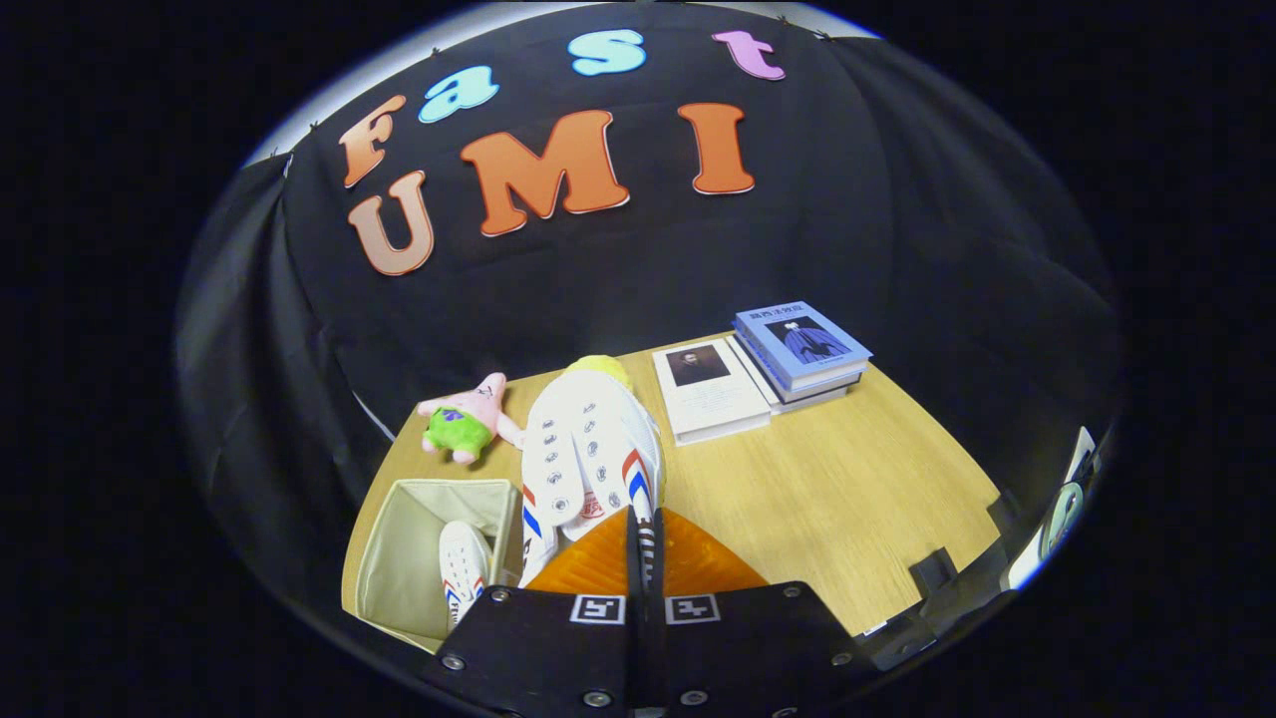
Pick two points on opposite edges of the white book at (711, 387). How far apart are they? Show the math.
True size ≈ 15.9 cm
Edges: (664, 399), (750, 378)
Apparent size = √((750 - 664)² + (399 - 378)²) = 89 px
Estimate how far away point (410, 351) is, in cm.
80.4
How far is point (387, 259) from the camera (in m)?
0.641
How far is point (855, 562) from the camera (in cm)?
25.1
